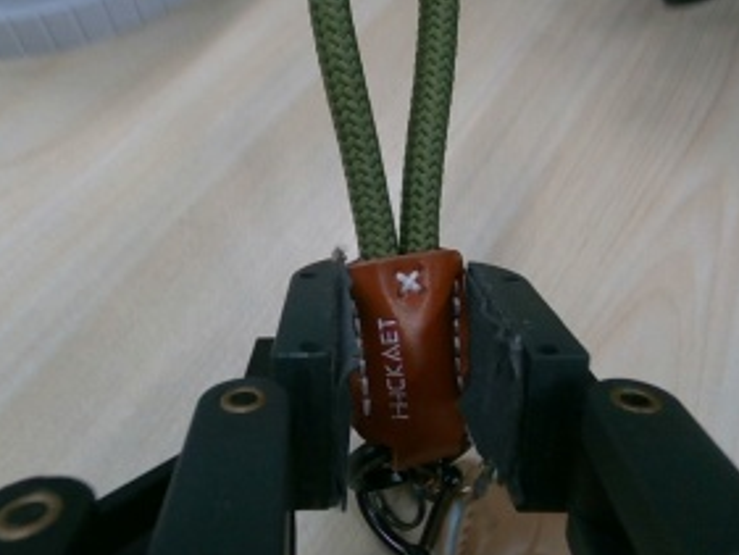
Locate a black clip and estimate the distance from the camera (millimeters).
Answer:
[401, 506], 110 millimeters

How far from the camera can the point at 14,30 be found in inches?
7.26

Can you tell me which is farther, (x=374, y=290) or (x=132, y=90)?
(x=132, y=90)

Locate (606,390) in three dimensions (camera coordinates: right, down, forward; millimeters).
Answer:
(28, 13, 68)

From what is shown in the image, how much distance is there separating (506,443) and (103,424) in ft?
0.345

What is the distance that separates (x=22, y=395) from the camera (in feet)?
0.462

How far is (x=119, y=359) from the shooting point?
146mm

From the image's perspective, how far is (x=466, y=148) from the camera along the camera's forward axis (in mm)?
181

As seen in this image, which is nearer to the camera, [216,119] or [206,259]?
[206,259]

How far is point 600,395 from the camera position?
67mm

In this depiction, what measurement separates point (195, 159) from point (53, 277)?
53mm

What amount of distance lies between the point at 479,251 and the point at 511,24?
97 millimetres

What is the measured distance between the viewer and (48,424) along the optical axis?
0.453 ft

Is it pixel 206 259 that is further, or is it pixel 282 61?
pixel 282 61

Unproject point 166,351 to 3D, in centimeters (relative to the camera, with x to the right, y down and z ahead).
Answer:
(-5.3, 1.9, 14.7)

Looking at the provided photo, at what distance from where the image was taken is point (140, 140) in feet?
0.584

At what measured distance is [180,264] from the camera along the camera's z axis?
15.9cm

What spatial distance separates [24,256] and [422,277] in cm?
12.6
